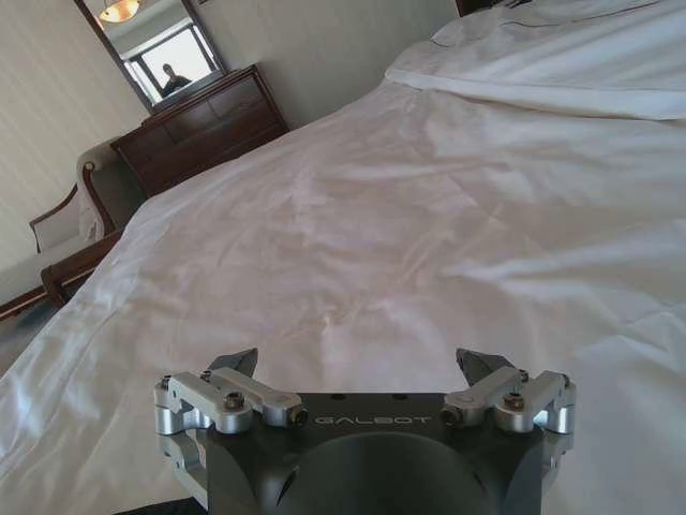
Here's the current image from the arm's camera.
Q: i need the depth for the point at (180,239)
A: approx. 996 mm
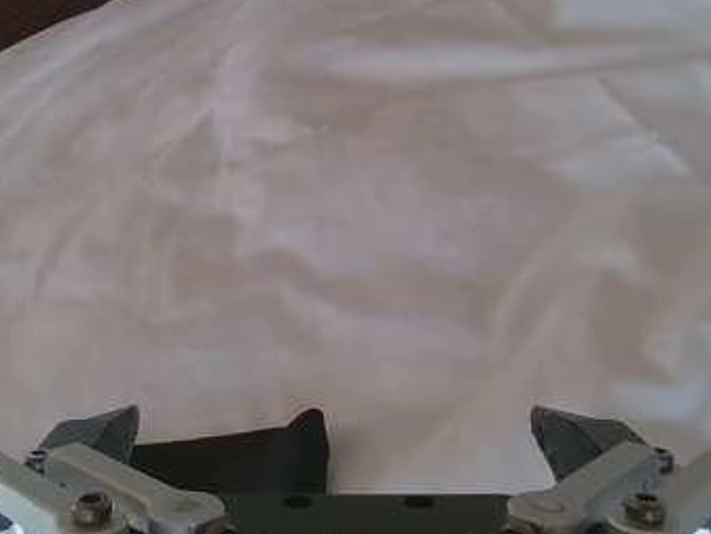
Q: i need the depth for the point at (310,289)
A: approx. 487 mm
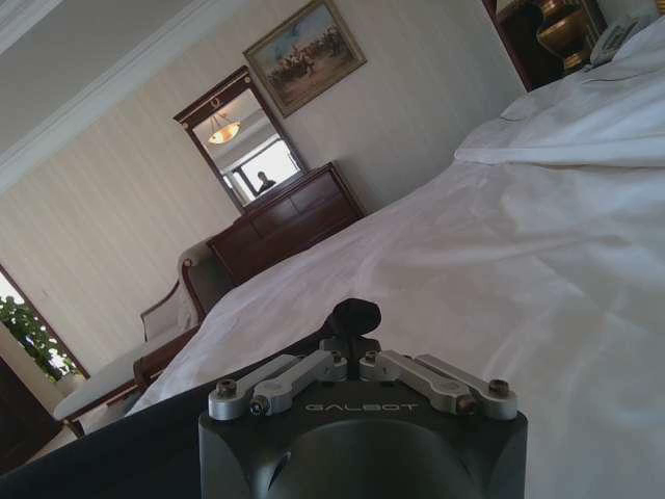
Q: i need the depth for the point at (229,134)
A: approx. 3437 mm
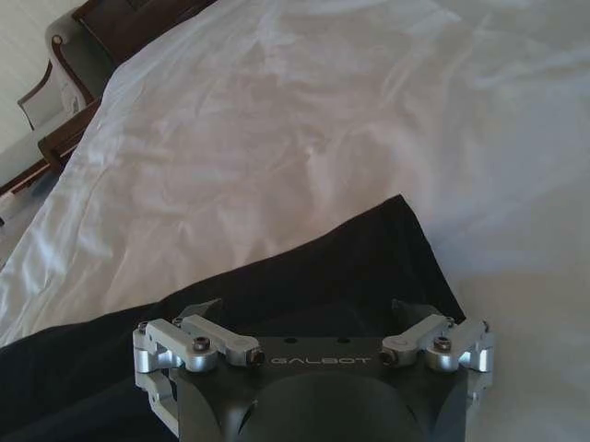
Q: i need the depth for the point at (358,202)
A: approx. 334 mm
